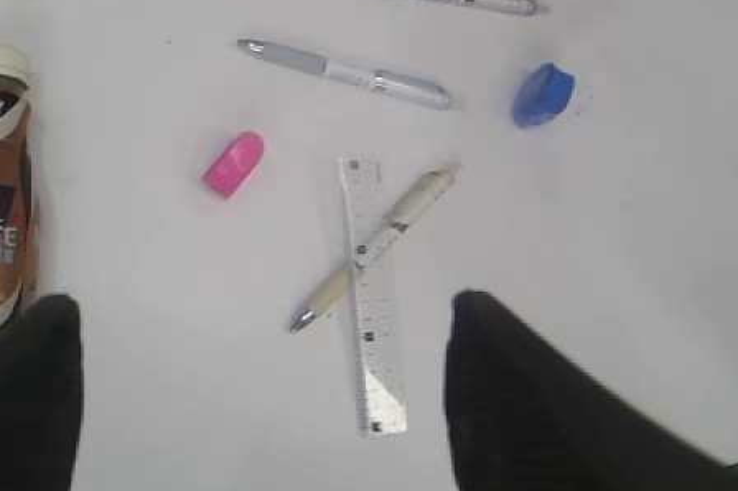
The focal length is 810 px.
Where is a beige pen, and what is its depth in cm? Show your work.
Location: (435, 182)
Edges: (295, 332), (447, 170)
Span in pixels = √((447 - 295)² + (332 - 170)²) = 222 px
True span ≈ 13.5 cm
Depth = focal length × true span / span in pixels = 810 × 13.5 / 222 = 49.3 cm
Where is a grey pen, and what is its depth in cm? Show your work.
Location: (402, 86)
Edges: (238, 40), (451, 100)
Span in pixels = √((451 - 238)² + (100 - 40)²) = 221 px
True span ≈ 13.8 cm
Depth = focal length × true span / span in pixels = 810 × 13.8 / 221 = 50.6 cm
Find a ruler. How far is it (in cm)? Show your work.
Location: (379, 371)
Edges: (360, 159), (385, 434)
Span in pixels = √((385 - 360)² + (434 - 159)²) = 276 px
True span ≈ 15.7 cm
Depth = focal length × true span / span in pixels = 810 × 15.7 / 276 = 46.1 cm
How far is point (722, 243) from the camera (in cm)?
52.9
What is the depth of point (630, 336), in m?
0.503
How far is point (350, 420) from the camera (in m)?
0.460
